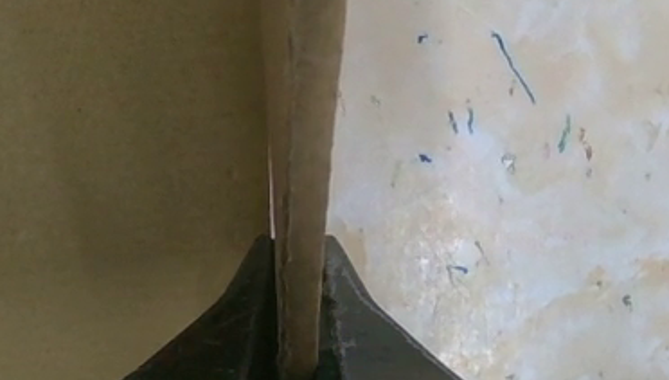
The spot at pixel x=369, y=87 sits 8.9 in from the camera.
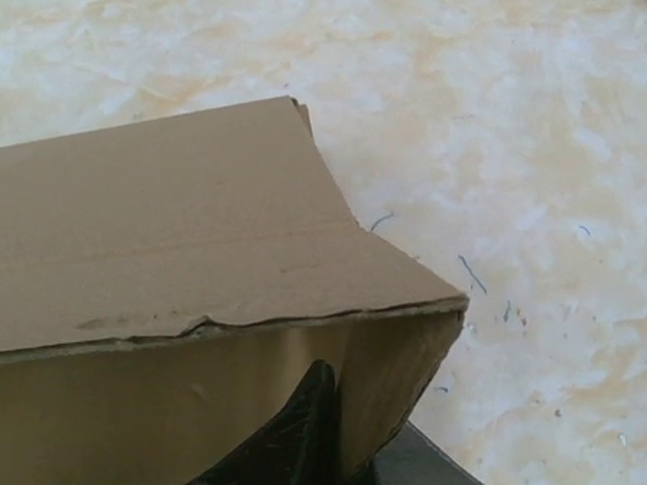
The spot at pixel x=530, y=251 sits 12.4 in from the camera.
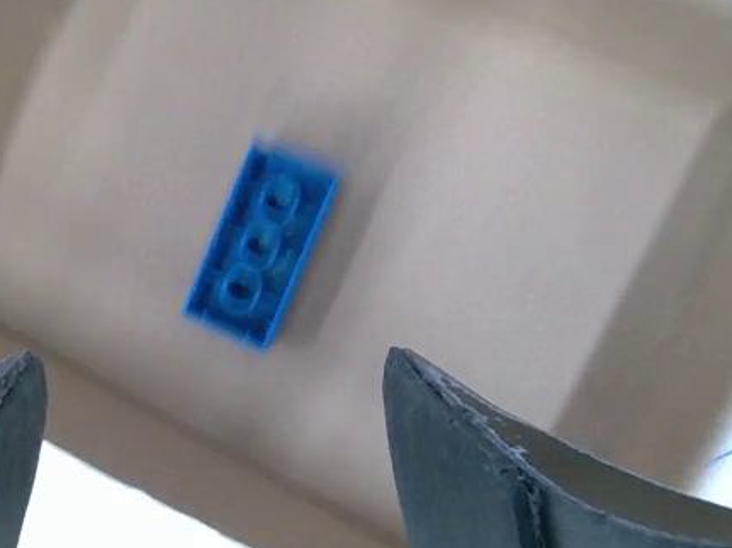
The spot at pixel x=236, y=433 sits 10.6 in from the camera.
